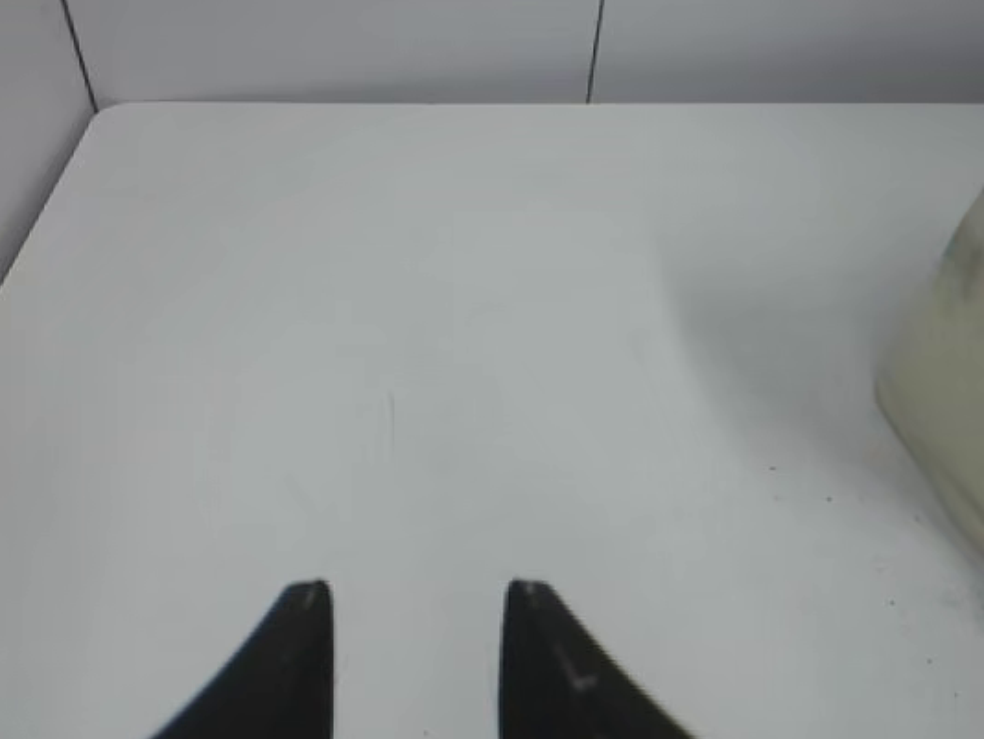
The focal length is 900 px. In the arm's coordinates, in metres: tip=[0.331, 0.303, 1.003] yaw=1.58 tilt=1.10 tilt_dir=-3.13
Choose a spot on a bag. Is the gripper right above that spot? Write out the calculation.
Bag: at (938, 387)
Spot straight below the gripper: below the image
Offset right in the image ≈ 0.241 m
Offset up in the image ≈ 0.226 m
Image right, in the arm's axes = (cos(yaw), sin(yaw)) = (cos(1.58), sin(1.58)) = (-0.009, 1.000)
Image up, in the arm's axes = (-sin(yaw), cos(yaw)) = (-1.000, -0.009)
Move = offset right * image right + offset up * image up = 0.241 * (-0.009, 1.000) + 0.226 * (-1.000, -0.009) = (-0.228, 0.239) m
Target = tip + move = (0.331, 0.303) + (-0.228, 0.239) = (0.103, 0.542) m
Distance to move = sqrt((-0.228)^2 + 0.239^2) = 0.330 m
Lined up (within 0.02 m)? 0.330 >= 0.02, so no
